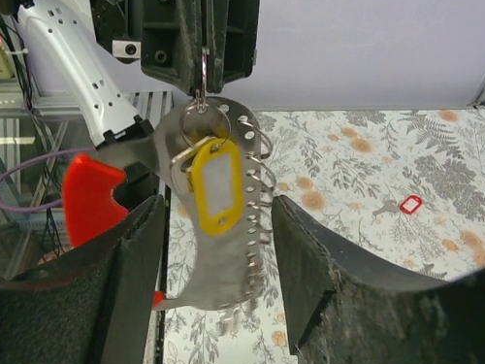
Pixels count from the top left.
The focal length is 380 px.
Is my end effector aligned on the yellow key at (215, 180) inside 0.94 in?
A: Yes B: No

A

